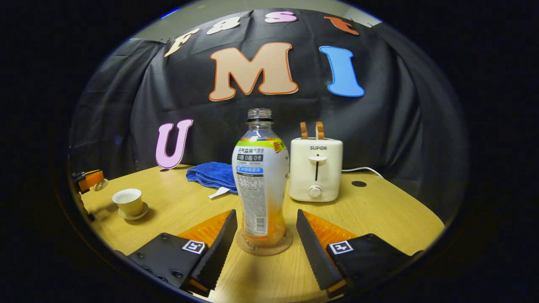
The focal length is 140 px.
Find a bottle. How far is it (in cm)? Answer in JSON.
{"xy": [261, 162], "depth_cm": 12.2}
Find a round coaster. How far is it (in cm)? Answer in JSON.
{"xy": [257, 251], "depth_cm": 15.2}
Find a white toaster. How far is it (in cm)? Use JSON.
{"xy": [315, 154], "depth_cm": 27.2}
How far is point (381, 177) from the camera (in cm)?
40.2
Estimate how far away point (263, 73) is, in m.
0.493
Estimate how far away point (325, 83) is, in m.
0.444
